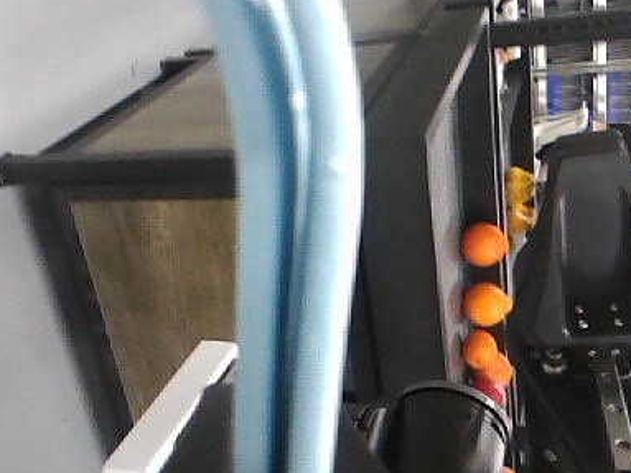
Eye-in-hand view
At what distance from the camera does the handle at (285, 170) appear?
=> 7.8 centimeters.
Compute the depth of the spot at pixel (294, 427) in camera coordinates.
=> 7.9 centimeters.
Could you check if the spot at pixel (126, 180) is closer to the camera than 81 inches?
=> Yes.
